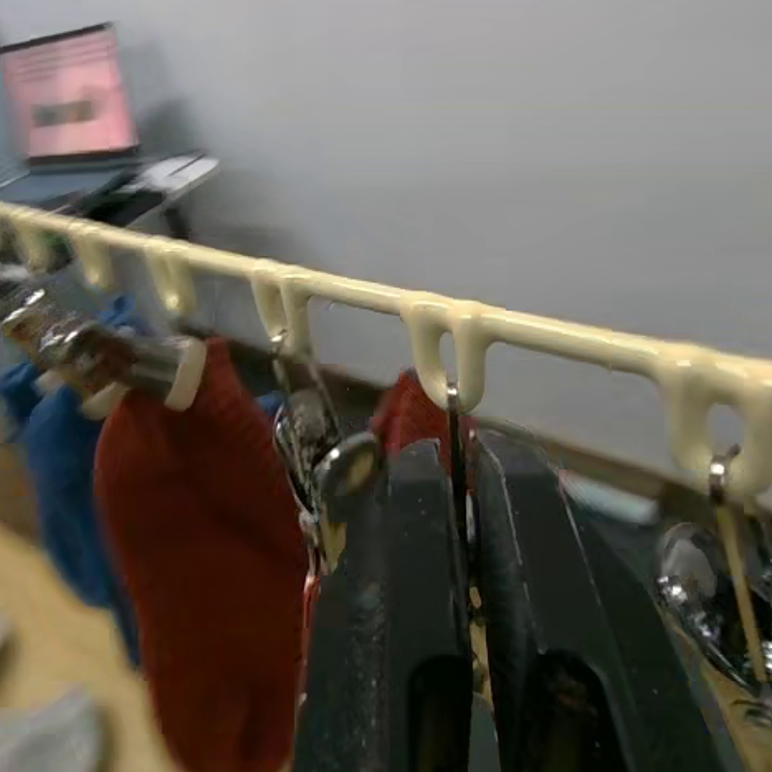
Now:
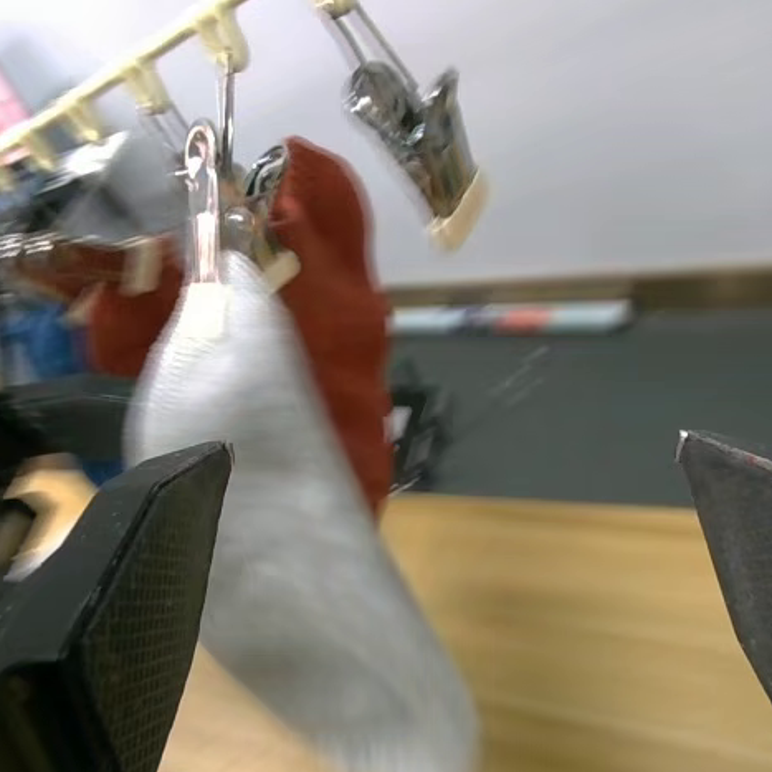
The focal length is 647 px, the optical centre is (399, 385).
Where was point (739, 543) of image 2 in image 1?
on the gripper
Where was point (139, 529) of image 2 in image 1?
on the gripper
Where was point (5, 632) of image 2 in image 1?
on the gripper
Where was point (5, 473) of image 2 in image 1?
out of view
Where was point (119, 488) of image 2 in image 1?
on the gripper
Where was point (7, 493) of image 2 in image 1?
out of view
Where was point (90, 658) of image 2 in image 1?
on the gripper
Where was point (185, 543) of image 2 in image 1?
on the gripper
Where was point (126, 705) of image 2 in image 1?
on the gripper
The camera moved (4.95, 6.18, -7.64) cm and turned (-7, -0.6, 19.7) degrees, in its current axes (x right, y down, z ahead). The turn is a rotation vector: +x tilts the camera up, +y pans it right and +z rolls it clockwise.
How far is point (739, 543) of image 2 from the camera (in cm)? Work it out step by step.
Same point in image 1: it moves with the camera, so can't triangulate
Depth by eye: about 8.6 cm
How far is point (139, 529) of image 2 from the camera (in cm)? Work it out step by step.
Same point in image 1: it moves with the camera, so can't triangulate
Depth by eye: about 7.1 cm
